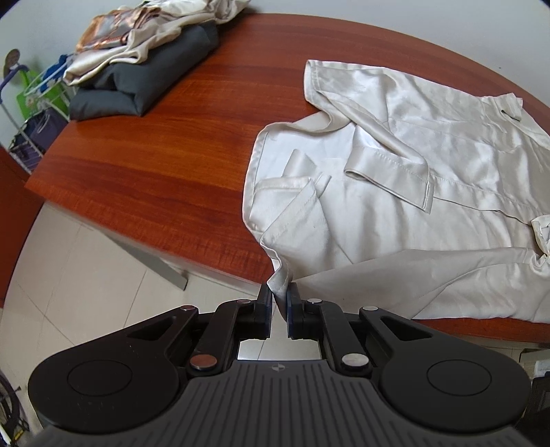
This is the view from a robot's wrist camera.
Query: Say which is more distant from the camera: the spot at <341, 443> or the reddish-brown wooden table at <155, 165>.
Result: The reddish-brown wooden table at <155, 165>
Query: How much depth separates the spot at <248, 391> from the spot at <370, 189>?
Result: 0.205m
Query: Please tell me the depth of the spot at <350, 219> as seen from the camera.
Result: 0.241m
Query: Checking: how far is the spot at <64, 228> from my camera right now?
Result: 1.089m
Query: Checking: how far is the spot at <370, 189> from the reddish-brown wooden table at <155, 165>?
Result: 0.256m
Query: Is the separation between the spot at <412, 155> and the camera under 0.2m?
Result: No
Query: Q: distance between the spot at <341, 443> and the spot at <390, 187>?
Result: 0.245m
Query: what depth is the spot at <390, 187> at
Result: 0.243m
